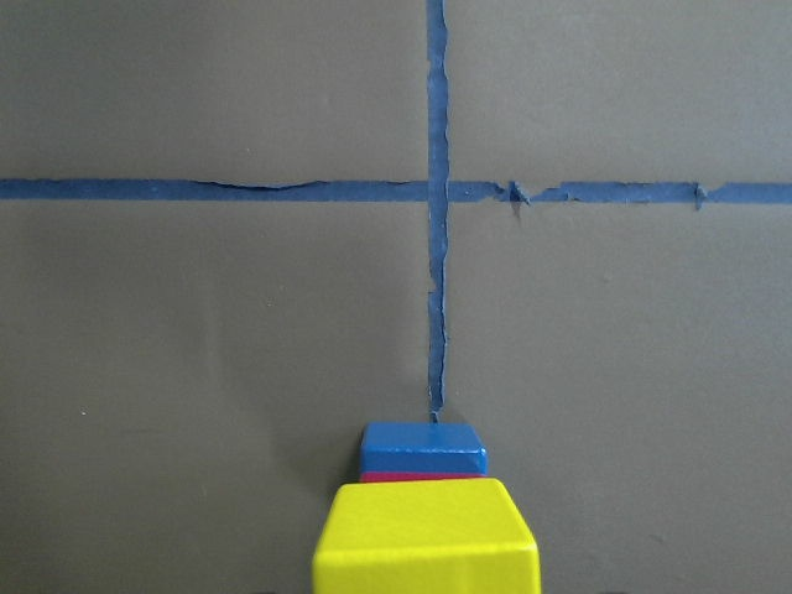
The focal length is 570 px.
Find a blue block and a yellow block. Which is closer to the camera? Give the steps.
Blue block: at (443, 448), depth ≈ 22.6 cm
Yellow block: at (422, 537), depth ≈ 14.3 cm
Depths: 14.3 < 22.6
Closer: yellow block
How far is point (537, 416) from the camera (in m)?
0.274
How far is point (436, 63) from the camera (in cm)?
27.4
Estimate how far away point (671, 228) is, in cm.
27.5
